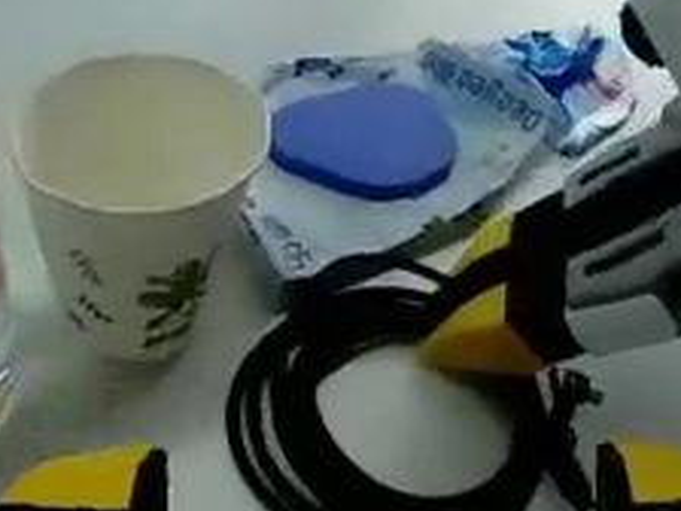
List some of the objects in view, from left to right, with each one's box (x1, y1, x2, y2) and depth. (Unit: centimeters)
1. white paper cup: [15, 55, 271, 362]; 19.2 cm
2. blue oval object: [271, 82, 456, 201]; 31.9 cm

